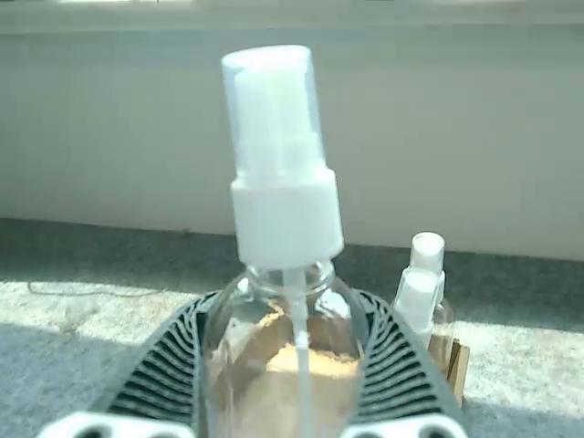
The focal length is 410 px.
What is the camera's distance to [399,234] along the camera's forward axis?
0.461 m

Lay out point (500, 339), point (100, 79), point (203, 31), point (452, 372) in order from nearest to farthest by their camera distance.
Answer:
point (452, 372)
point (500, 339)
point (203, 31)
point (100, 79)

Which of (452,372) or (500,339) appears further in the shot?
(500,339)

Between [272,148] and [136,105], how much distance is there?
1.352ft

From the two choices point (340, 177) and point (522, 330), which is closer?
point (522, 330)

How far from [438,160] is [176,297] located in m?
0.293

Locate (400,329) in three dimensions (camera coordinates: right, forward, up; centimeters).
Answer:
(2.4, 10.1, -2.7)

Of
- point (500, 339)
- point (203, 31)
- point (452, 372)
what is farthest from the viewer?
point (203, 31)

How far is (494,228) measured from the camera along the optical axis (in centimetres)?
43.5

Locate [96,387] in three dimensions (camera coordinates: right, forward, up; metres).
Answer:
(-0.159, 0.318, -0.130)

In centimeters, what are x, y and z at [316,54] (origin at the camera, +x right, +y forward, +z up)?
(1.3, 38.1, 15.3)

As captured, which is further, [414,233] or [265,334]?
[414,233]

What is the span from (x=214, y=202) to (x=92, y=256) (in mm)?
153

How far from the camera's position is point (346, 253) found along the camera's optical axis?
1.515 ft

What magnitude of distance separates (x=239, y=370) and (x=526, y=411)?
27.2 cm

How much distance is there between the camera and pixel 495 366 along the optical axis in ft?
1.048

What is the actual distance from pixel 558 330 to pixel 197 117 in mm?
397

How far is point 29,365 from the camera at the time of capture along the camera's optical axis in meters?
0.340

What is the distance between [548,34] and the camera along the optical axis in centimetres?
33.5

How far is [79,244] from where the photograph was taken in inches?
19.79

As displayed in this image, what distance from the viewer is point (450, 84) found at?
1.219 feet

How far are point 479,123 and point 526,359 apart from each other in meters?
0.208

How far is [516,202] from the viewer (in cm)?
41.5
